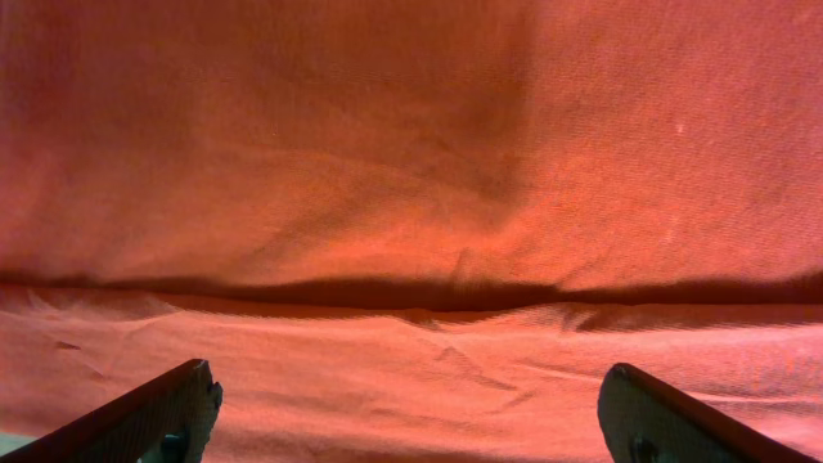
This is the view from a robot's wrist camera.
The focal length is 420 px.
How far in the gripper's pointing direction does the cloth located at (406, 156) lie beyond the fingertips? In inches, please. 2.3 inches
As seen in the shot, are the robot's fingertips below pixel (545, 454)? no
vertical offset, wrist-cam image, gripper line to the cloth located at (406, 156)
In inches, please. 1.5 inches up
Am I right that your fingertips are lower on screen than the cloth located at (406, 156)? yes
